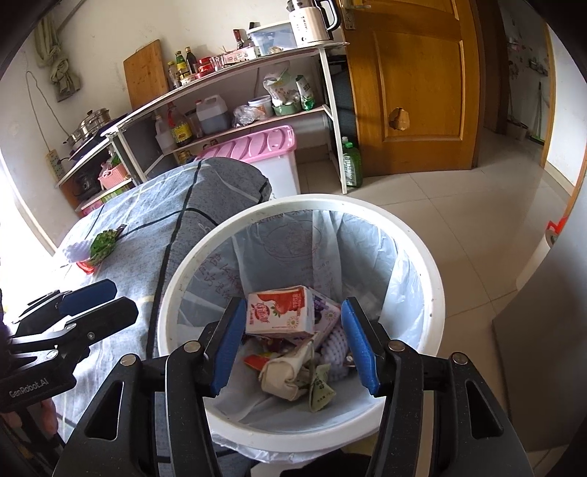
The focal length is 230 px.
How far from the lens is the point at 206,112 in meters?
1.00

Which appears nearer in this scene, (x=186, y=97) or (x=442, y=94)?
(x=442, y=94)

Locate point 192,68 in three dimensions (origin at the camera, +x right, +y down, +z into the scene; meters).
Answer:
(-0.557, -1.003, 0.876)

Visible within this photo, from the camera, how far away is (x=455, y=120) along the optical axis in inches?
33.14

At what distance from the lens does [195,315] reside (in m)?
0.21

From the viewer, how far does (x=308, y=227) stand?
264 mm

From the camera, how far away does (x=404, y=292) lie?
0.611 ft

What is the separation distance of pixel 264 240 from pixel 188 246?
0.314 feet

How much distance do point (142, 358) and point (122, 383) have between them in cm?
13.5

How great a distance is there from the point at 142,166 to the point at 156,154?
0.17 metres

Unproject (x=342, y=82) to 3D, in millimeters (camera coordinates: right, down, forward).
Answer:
(245, -798, 867)

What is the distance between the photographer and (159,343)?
0.15 meters

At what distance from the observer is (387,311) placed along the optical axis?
0.679ft

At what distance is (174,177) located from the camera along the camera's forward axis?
398 mm

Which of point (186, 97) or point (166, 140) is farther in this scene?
point (166, 140)

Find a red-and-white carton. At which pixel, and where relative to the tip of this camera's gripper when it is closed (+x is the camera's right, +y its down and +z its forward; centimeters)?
(278, 311), offset (-1.6, 3.4, 10.9)

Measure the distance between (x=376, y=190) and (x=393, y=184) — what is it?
0.355 feet

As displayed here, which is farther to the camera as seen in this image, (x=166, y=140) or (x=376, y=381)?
(x=166, y=140)
